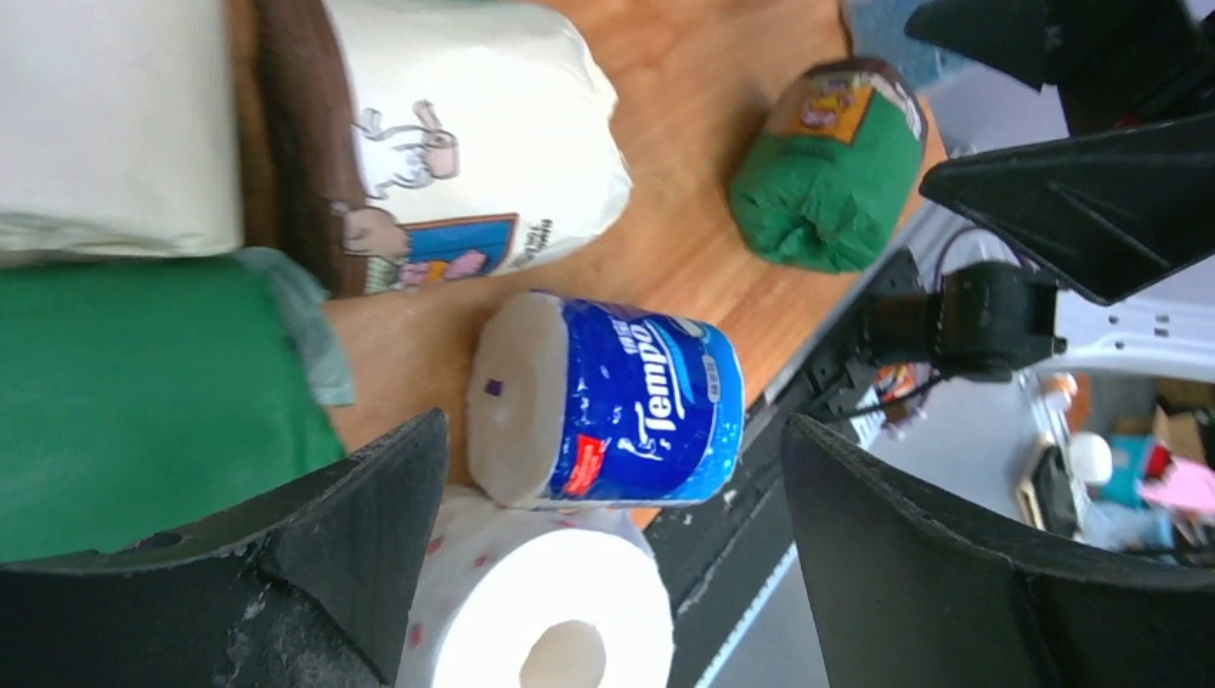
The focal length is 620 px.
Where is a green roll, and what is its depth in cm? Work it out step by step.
Location: (824, 182)
Edges: (764, 127), (903, 205)
Size in the image = sqrt((903 - 764)^2 + (205 - 127)^2) = 159 px
Real size: about 10.9 cm
Depth = focal length * real size / size in the image = 620 * 10.9 / 159 = 42.5 cm
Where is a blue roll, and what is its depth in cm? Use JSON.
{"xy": [605, 387], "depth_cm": 26.8}
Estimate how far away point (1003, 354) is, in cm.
44.7
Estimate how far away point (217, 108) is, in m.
0.20
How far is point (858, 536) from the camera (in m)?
0.10
